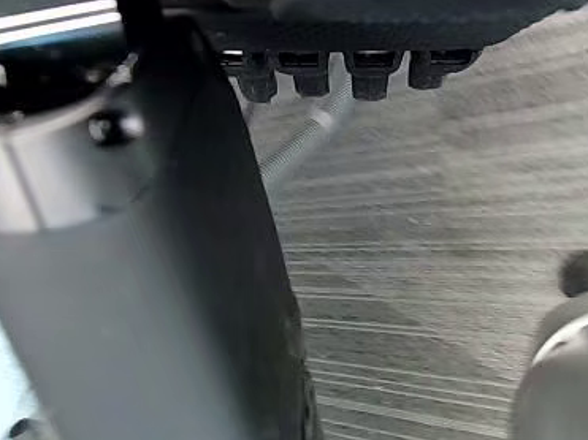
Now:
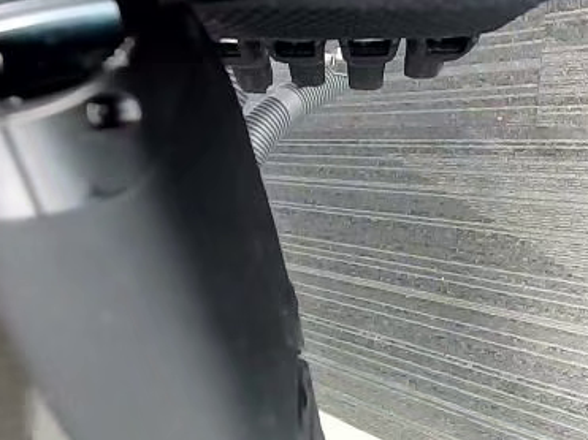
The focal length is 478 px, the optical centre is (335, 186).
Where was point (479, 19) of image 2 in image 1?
on the gripper
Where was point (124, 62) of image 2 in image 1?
on the gripper
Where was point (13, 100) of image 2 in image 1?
on the gripper
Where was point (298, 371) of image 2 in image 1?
on the gripper
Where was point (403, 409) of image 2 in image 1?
out of view
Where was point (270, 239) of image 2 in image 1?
on the gripper
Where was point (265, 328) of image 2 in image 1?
on the gripper
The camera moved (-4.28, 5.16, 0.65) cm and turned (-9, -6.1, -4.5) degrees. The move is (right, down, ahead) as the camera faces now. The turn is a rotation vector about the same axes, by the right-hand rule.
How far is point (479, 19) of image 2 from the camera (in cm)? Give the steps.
In image 1: it moves with the camera, so can't triangulate
Depth ≈ 8.5 cm
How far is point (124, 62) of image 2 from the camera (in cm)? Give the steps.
In image 1: it moves with the camera, so can't triangulate
Depth ≈ 5.0 cm
